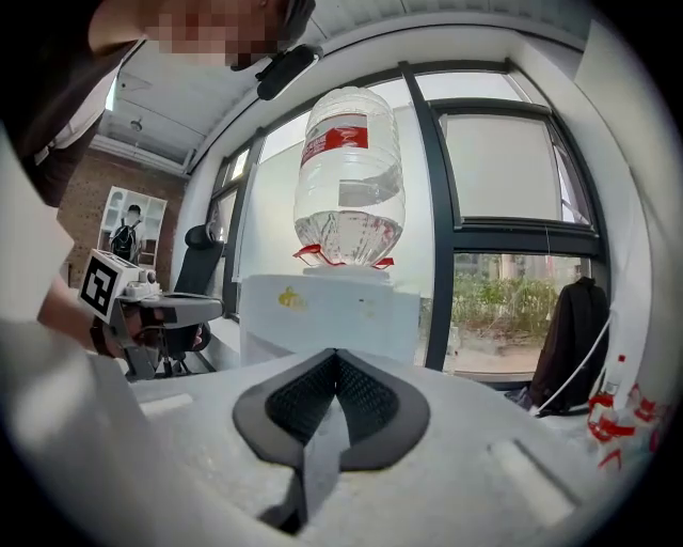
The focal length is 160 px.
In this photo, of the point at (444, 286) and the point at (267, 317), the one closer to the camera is the point at (267, 317).
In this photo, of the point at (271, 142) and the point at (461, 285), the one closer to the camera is the point at (461, 285).
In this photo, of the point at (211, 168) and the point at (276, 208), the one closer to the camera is the point at (276, 208).
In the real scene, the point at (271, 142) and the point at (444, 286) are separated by 78.2 in, point to point.
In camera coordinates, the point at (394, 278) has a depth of 29.0 in.
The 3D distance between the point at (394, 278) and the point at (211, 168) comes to 106.5 in.
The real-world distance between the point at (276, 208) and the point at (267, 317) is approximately 46.6 in.
